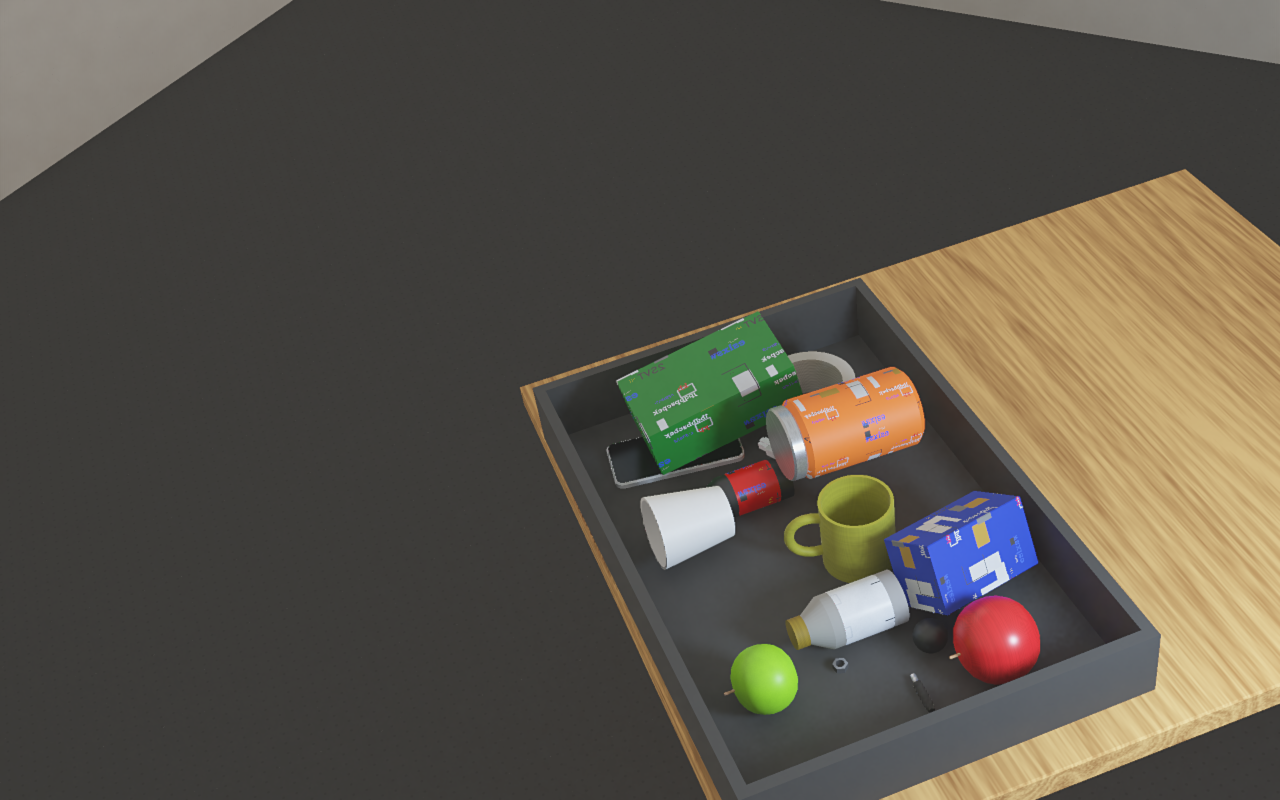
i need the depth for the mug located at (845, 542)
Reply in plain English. The z-distance from the camera to the mug located at (845, 542) is 1.56 m.
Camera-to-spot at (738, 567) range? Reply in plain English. The range from the camera to the spot at (738, 567) is 1.63 m.
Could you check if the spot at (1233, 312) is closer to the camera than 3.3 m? yep
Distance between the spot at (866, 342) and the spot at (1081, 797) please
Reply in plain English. The real-world distance between the spot at (866, 342) and the spot at (1081, 797) is approximately 0.79 m.
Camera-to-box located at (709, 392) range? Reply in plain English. Relative to the camera, the box located at (709, 392) sits at a depth of 1.69 m.
